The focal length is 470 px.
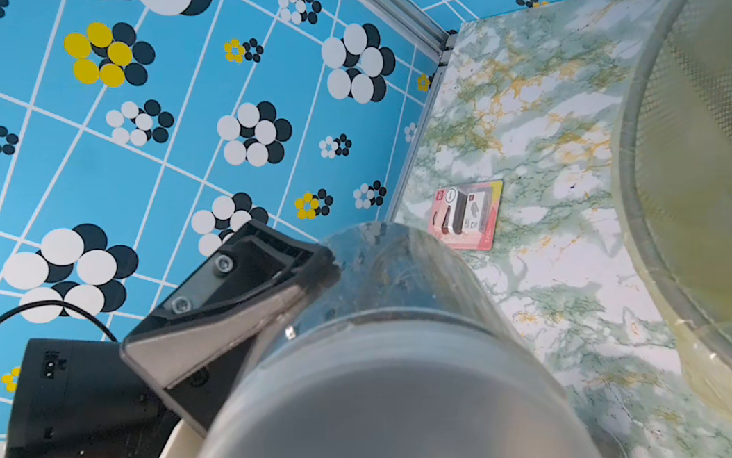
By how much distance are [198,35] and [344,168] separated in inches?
12.45

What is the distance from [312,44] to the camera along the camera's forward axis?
2.613ft

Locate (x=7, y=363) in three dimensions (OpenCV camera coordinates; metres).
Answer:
(-0.489, 0.172, 0.644)

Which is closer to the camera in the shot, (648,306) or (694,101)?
(694,101)

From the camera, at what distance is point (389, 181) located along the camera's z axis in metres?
0.931

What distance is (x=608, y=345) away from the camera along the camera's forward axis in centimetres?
47.7

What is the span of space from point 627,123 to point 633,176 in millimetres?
29

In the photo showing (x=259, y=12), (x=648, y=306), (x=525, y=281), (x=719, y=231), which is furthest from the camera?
(x=259, y=12)

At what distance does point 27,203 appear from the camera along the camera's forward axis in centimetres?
62.6

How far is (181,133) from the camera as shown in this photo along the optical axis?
712mm

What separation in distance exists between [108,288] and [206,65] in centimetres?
34.2

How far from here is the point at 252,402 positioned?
8.1cm

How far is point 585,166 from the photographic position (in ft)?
1.830

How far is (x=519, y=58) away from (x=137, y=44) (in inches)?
21.32

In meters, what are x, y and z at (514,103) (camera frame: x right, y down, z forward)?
(0.215, -0.166, 0.668)

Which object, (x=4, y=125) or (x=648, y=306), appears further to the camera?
(x=4, y=125)

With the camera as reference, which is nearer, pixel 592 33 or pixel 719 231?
pixel 719 231

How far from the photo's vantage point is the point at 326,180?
858 millimetres

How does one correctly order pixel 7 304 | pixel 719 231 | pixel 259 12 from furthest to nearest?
pixel 259 12 > pixel 7 304 > pixel 719 231

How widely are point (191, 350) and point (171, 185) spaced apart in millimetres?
623

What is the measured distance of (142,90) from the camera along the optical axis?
26.56 inches

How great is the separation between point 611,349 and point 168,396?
0.455 m

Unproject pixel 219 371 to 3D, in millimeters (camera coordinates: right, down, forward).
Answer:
(-53, 49, 170)
